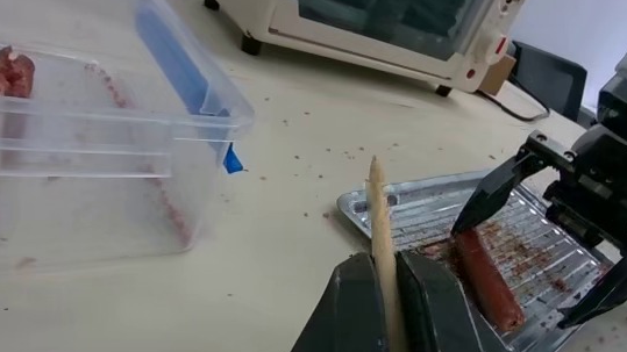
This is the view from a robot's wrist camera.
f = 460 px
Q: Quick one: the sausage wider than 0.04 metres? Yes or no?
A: no
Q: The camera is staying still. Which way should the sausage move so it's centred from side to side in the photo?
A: left
